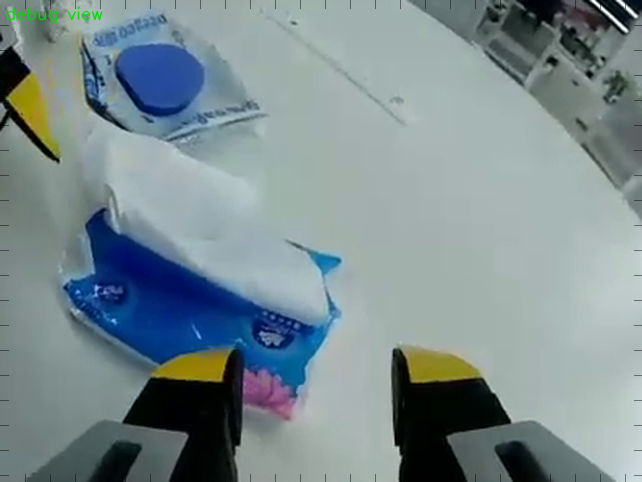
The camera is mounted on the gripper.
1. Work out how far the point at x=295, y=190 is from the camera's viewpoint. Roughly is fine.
10 in
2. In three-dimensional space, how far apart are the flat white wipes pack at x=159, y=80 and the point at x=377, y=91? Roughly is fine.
10 in
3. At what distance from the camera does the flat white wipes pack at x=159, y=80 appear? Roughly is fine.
10 in
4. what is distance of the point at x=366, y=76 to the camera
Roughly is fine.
16 in
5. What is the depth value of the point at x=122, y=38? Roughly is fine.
10 in
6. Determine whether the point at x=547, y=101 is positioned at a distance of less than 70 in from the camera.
nope
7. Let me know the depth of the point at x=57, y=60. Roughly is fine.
9 in
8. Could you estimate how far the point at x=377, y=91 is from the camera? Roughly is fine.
16 in
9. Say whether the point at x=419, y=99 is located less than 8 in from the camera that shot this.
nope
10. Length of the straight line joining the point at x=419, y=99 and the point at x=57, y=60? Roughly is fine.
18 in
